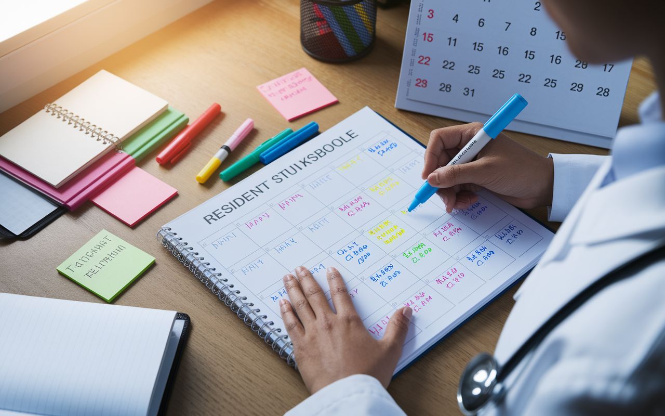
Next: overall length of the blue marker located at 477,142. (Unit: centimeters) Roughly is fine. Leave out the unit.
16
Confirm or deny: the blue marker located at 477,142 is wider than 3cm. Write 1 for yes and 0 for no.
0
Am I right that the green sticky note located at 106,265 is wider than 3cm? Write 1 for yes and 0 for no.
1
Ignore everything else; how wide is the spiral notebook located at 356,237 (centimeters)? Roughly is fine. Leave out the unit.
27
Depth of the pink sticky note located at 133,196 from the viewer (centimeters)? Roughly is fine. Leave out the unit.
65
